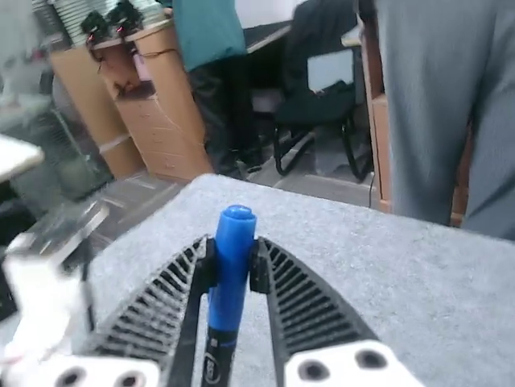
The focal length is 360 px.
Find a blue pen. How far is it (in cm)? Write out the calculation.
Position in the image: (236, 225)
Opposite edges: (208, 294), (244, 298)
Apparent size = sqrt((244 - 208)^2 + (298 - 294)^2) = 36 px
Physical size ≈ 1.3 cm
Depth = focal length * physical size / apparent size = 360 * 1.3 / 36 = 13.0 cm
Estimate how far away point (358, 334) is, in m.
0.087
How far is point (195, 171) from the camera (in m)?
2.059
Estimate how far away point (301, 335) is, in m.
0.089
